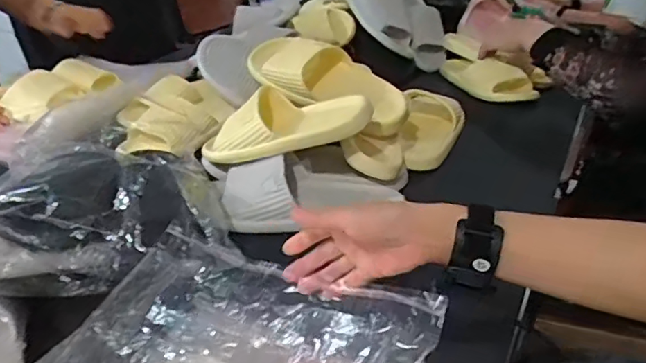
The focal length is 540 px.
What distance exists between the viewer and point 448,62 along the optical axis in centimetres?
119.0

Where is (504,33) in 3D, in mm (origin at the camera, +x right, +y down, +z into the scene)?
(354, -288, 1057)

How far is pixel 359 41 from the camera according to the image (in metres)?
1.127

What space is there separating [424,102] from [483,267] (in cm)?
56.8

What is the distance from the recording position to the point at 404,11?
3.962 ft

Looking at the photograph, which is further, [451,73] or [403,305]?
[451,73]

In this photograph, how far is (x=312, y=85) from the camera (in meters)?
0.774

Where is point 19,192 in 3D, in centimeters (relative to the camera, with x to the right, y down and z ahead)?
(-30.7, 1.1, 55.0)

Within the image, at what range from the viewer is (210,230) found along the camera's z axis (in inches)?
23.00

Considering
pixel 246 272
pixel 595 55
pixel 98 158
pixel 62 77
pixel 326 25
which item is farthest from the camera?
pixel 326 25

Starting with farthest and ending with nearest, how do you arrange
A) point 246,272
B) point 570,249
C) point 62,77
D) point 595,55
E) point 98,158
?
point 62,77
point 595,55
point 98,158
point 246,272
point 570,249

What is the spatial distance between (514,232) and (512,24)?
2.468 ft

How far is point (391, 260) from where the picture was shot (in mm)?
463

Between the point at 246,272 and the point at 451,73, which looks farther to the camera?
the point at 451,73

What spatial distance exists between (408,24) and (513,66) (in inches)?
10.58

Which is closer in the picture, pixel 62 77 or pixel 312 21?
pixel 62 77

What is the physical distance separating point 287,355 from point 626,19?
1.506m

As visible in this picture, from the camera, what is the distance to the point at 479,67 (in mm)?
1074

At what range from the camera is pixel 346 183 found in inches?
29.06

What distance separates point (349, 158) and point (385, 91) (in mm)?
117

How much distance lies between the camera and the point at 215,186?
75.5 cm

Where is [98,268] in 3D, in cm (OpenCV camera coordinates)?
(-22.2, 8.6, 53.7)

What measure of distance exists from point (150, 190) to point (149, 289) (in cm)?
13.6
